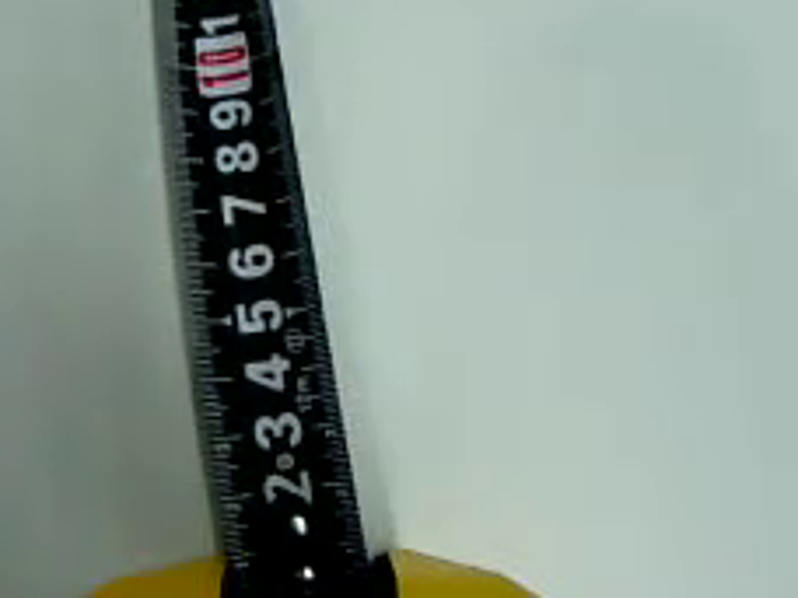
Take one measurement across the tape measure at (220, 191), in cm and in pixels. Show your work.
Actual size ≈ 2.3 cm
Edge pixels: (172, 200), (300, 178)
Apparent size = √((300 − 172)² + (200 − 178)²) = 130 px
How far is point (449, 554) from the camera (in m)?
0.125
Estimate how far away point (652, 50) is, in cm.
15.6
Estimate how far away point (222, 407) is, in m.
0.117
